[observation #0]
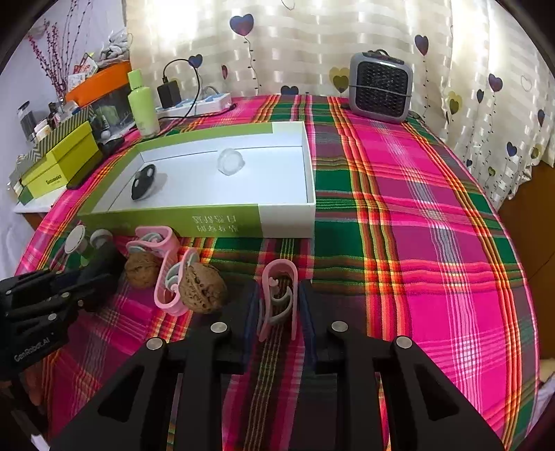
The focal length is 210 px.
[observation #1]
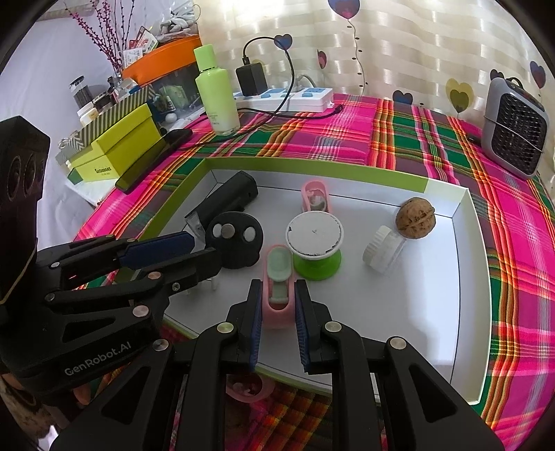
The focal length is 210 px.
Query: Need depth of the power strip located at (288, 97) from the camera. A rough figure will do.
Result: 0.31 m
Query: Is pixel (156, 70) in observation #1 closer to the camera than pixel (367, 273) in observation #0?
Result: nope
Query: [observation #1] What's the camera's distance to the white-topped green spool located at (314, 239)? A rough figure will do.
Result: 0.12 m
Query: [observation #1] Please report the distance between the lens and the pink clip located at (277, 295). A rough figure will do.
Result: 0.11 m
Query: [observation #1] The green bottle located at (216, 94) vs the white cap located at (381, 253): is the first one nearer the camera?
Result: nope
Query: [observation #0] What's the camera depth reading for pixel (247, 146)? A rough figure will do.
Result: 0.25 m
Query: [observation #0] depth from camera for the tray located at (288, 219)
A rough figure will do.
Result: 0.15 m
